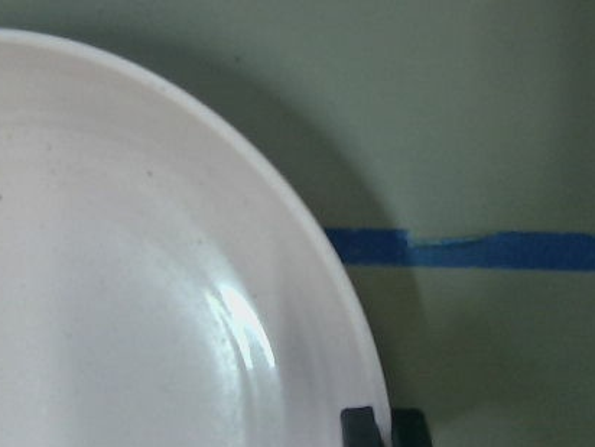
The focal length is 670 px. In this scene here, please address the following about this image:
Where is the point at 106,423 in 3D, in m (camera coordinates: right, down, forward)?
(-0.059, 0.061, 0.211)

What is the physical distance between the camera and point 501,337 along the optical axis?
175 millimetres

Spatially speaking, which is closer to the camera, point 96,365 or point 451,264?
point 451,264

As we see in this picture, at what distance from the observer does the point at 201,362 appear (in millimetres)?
202

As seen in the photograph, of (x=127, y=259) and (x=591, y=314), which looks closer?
(x=591, y=314)

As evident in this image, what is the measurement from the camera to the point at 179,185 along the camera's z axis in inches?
7.49

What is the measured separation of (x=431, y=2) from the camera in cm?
16.7

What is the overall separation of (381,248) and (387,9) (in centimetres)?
6.2

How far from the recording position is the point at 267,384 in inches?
7.77

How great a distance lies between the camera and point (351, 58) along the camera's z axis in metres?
0.17

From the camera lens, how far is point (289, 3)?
0.17 metres

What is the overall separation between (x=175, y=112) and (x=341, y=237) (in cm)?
5.5

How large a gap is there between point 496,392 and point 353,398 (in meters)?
0.04

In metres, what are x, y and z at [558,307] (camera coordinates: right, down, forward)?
(0.068, 0.022, 0.171)

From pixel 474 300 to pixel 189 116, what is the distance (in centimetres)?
8.9

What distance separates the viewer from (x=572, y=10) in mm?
161

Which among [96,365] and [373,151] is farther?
[96,365]

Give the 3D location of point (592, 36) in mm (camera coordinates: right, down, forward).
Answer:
(73, -46, 161)

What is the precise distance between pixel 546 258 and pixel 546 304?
0.01 m

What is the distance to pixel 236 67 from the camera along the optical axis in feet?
0.58

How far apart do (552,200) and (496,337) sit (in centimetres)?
3.9
